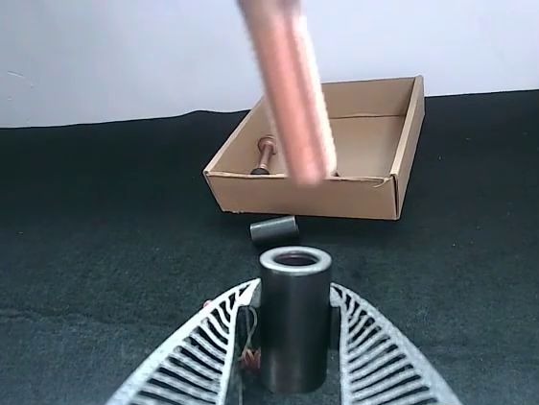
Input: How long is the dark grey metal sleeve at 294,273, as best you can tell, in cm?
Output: Around 4.1 cm
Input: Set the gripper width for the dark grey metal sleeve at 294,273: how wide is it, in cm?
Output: Around 1.9 cm
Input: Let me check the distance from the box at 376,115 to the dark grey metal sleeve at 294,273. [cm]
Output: Around 35.6 cm
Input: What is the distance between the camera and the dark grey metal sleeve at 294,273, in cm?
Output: Around 11.2 cm
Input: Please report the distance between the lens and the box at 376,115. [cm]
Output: Around 43.8 cm
